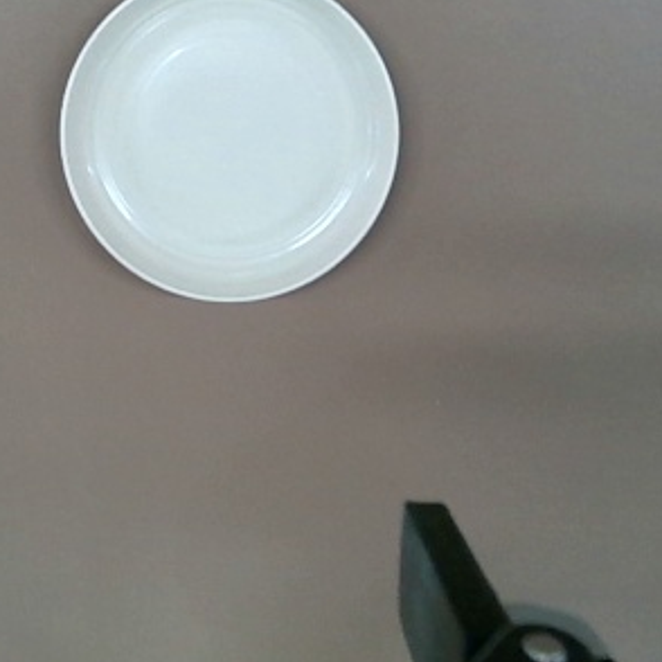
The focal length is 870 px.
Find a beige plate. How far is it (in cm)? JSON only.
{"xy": [228, 136], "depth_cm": 52.9}
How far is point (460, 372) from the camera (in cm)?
55.8
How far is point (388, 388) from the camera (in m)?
0.562
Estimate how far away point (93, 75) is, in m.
0.513
